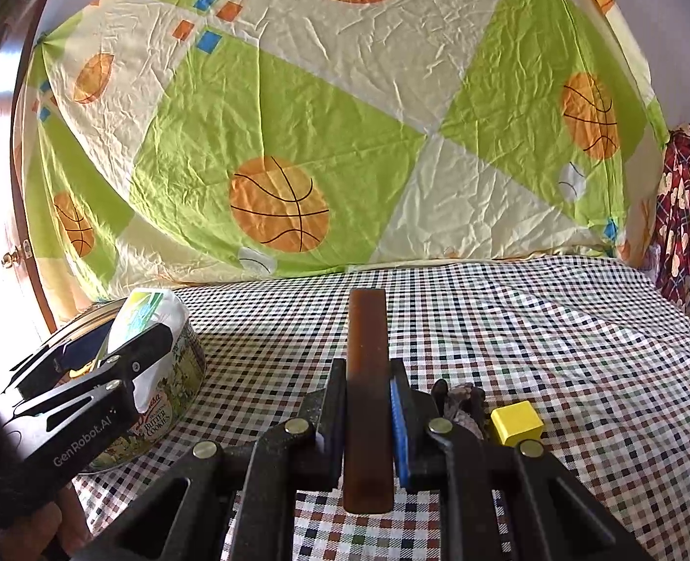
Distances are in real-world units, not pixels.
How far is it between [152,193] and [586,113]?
2.531 feet

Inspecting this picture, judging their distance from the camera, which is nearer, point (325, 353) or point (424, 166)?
point (325, 353)

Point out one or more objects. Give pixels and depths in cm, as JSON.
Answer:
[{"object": "yellow cube", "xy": [516, 423], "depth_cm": 14.8}, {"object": "hanging bedsheet", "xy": [311, 123], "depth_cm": 39.3}, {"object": "dark crumpled wrapper", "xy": [463, 402], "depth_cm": 17.3}, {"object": "brown comb", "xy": [366, 344], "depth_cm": 11.3}, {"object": "checked worktop", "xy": [532, 325], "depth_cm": 28.3}]

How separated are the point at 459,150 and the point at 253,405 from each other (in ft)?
1.374

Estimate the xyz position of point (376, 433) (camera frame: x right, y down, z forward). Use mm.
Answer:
(10, 50, 89)

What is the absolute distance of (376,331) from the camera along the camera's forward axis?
0.385ft

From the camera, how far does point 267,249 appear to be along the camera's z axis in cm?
48.3

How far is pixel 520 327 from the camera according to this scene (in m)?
0.286

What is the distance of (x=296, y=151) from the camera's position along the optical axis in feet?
1.345

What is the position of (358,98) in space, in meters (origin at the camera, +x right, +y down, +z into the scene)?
(0.015, -0.262, 0.375)

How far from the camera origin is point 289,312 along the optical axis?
400mm

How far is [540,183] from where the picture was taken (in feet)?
1.285

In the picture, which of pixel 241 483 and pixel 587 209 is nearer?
pixel 241 483

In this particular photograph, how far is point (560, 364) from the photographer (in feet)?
0.711

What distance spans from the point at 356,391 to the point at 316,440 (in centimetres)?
3.0

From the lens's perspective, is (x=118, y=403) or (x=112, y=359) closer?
(x=118, y=403)

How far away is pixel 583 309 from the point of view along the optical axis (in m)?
0.287

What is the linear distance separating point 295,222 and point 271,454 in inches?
16.34
